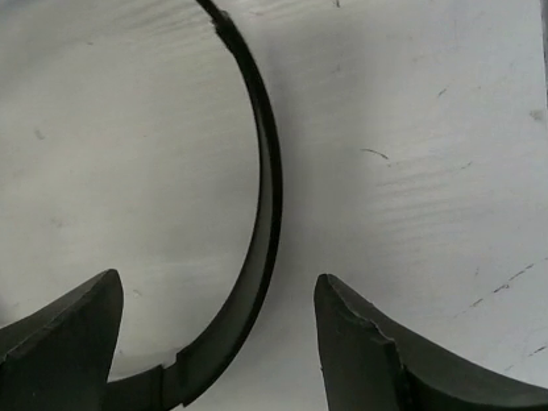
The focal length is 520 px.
depth reading for the surface at (389, 220): 6.8 inches
the headband seen at (262, 142) depth: 6.5 inches
the surface at (532, 236) → the headband seen at (262, 142) length: 3.7 inches
the surface at (124, 358) depth estimate: 7.8 inches
the surface at (389, 220) / the surface at (79, 195) distance: 4.2 inches
the surface at (383, 279) camera depth: 7.1 inches
the surface at (532, 236) distance from lens: 6.8 inches
